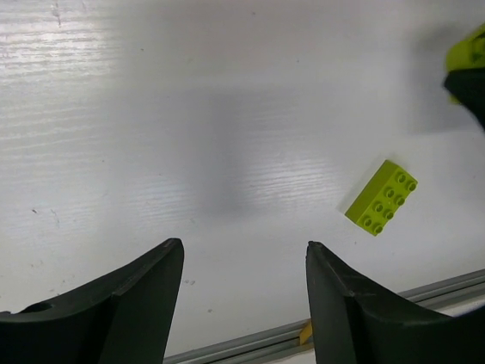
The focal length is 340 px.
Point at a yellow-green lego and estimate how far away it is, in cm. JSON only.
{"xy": [392, 184], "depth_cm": 29.8}
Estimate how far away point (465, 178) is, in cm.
35.1
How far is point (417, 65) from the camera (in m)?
0.28
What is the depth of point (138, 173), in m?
0.24
